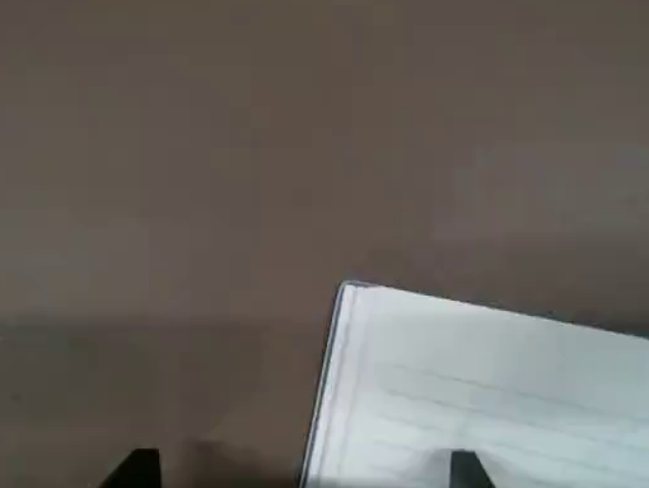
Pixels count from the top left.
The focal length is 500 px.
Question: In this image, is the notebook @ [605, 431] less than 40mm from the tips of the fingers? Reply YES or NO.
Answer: NO

